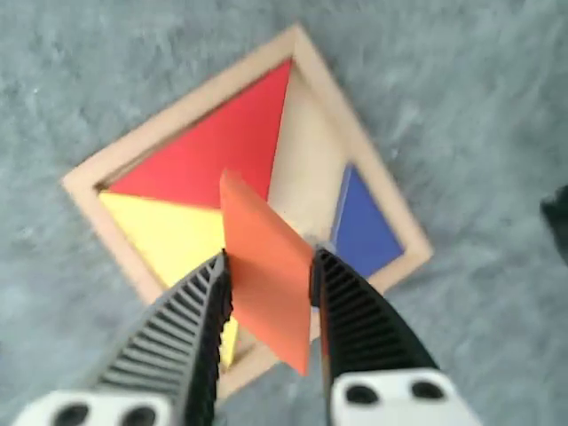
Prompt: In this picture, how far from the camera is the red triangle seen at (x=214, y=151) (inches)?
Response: It's about 6.0 in away.

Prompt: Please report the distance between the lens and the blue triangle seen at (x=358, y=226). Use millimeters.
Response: The blue triangle seen at (x=358, y=226) sits about 164 mm away.

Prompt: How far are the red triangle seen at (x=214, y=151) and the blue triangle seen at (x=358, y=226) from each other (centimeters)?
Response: Just about 6.5 cm.

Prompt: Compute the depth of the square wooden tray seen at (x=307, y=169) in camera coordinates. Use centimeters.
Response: About 15.7 cm.

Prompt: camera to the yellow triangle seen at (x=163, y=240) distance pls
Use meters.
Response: Depth: 0.159 m.

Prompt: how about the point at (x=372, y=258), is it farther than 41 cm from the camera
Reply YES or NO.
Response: NO

